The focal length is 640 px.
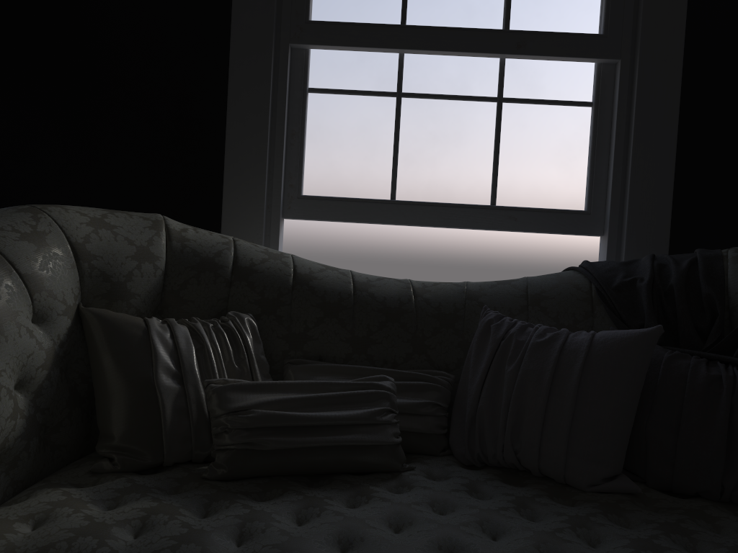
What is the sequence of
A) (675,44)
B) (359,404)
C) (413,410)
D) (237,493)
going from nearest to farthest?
1. (237,493)
2. (359,404)
3. (413,410)
4. (675,44)

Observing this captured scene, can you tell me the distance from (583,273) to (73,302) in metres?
1.61

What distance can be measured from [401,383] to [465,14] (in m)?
1.62

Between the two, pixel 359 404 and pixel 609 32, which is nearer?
pixel 359 404

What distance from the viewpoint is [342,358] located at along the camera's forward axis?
206cm

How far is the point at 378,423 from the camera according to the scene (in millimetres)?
1696

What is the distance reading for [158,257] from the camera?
201 cm

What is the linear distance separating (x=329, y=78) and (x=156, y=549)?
207cm

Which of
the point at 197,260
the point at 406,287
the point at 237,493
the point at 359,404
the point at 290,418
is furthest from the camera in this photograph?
the point at 406,287

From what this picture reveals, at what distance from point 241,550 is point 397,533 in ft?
1.12

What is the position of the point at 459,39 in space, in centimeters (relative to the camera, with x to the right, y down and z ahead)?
(37, -103, 263)

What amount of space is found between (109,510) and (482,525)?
0.81m

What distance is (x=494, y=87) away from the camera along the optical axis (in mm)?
2710

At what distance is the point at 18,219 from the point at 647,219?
7.42 ft

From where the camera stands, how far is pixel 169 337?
178cm

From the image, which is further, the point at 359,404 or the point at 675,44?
the point at 675,44

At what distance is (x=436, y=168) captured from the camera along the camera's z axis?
8.95ft

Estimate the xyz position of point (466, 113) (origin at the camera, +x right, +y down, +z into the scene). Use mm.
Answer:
(415, -749, 2718)

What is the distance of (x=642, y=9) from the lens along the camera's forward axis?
257cm

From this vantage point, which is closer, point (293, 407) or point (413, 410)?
point (293, 407)

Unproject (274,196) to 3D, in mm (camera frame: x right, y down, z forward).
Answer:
(-397, -390, 2675)

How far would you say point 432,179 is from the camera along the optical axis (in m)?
2.73

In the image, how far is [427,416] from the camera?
188cm
